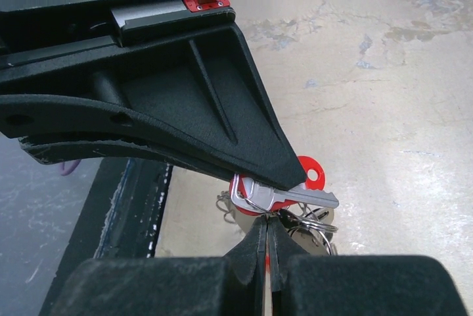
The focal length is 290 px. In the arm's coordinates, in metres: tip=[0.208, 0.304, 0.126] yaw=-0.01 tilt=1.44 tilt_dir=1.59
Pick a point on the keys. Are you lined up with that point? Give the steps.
Keys: pixel (286, 195)
Where the gripper would land if lowered vertically: (267, 212)
Gap right in the picture ≈ 0.013 m
Gap up in the picture ≈ -0.002 m
Picture right, in the arm's axes = (cos(yaw), sin(yaw)) = (cos(-0.01), sin(-0.01)) = (1.000, -0.010)
Picture up, in the arm's axes = (-sin(yaw), cos(yaw)) = (0.010, 1.000)
Move = gap right · picture right + gap up · picture up = 0.013 · (1.000, -0.010) + (-0.002) · (0.010, 1.000) = (0.013, -0.002) m
Goal = tip + move = (0.208, 0.304) + (0.013, -0.002) = (0.221, 0.302) m
Length of the move = √(0.013² + (-0.002)²) = 0.013 m
Lined up (within 0.02 m)? 0.013 < 0.02, so yes
